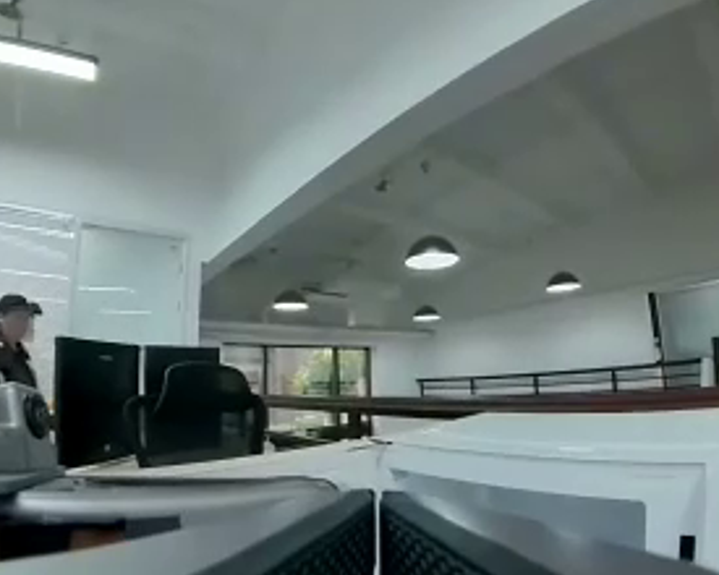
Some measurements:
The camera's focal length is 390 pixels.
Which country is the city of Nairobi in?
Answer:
Nairobi is in Kenya.
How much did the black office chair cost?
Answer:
I can't tell its price from a photo.
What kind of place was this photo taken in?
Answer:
It looks like an indoor office or workspace with white walls and a high ceiling.
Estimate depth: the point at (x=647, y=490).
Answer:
approx. 0.23 meters
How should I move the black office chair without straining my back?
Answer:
Roll it rather than lifting it.
